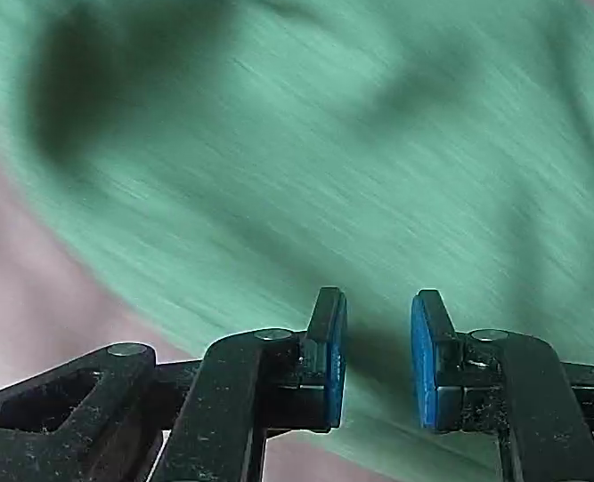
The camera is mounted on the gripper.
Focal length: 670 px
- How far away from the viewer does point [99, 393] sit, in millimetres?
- 85 mm.
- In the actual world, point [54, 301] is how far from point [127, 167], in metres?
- 0.047 m.
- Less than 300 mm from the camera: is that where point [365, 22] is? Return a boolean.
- True
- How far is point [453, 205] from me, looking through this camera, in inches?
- 8.8 in.
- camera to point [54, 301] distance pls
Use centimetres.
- 18.7 cm.
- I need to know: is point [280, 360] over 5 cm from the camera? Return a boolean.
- True
